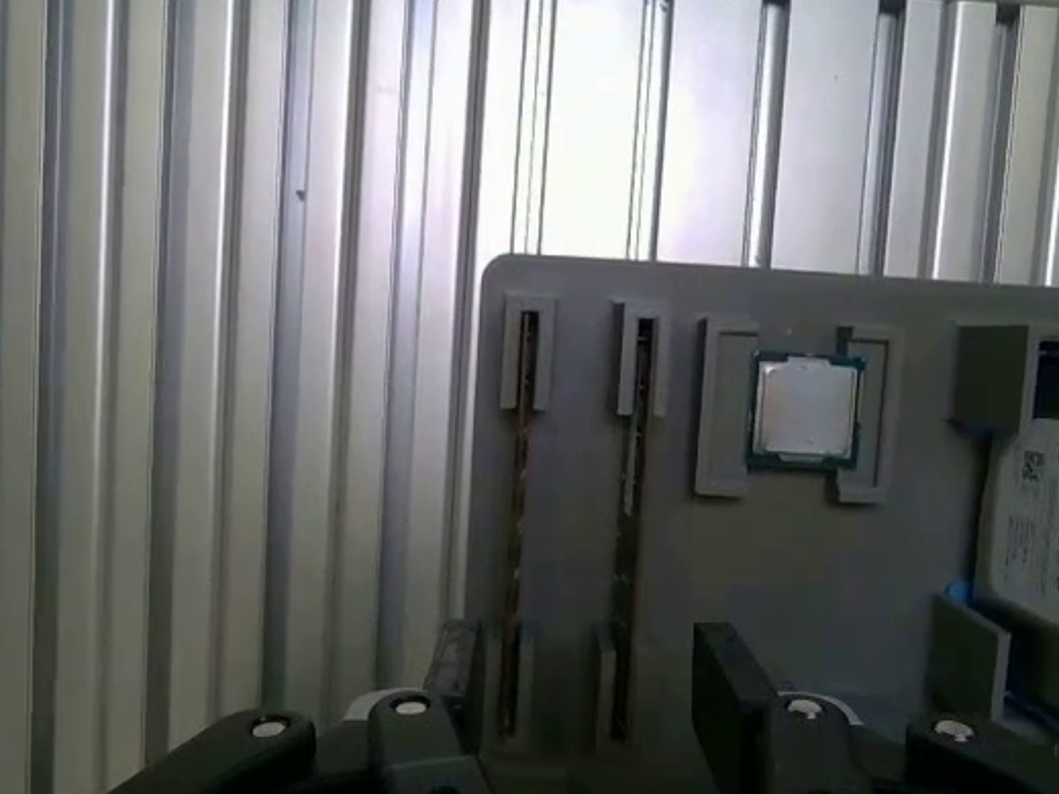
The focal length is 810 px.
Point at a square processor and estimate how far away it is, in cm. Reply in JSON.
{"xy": [804, 394], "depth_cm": 25.7}
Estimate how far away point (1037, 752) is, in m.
0.098
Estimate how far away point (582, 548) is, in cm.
27.2
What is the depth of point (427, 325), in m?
0.272
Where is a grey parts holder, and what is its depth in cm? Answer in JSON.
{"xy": [827, 564], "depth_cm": 27.3}
